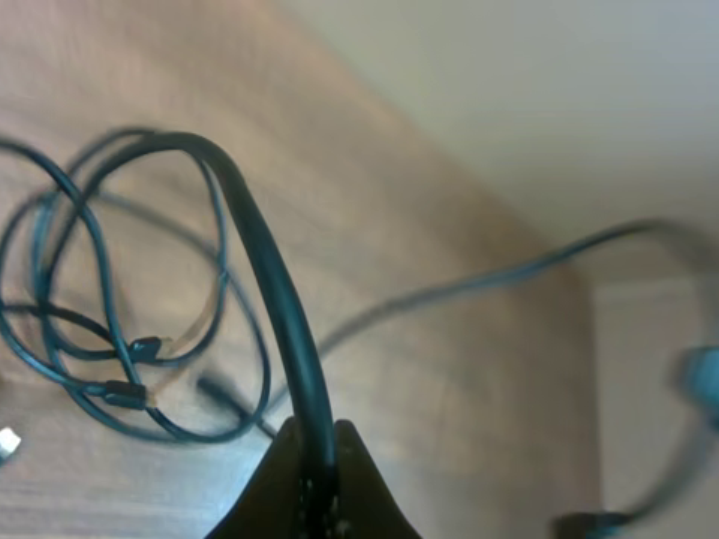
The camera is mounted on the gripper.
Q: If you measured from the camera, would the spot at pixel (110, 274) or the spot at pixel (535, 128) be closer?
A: The spot at pixel (110, 274).
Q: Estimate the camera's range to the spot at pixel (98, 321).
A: 0.299 meters.
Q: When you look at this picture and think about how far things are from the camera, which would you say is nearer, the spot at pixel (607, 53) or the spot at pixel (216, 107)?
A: The spot at pixel (216, 107).
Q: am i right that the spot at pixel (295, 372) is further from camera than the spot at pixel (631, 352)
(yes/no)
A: No.
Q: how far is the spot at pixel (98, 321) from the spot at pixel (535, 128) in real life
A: 0.528 meters.
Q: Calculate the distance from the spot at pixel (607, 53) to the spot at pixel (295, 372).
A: 0.538 meters.
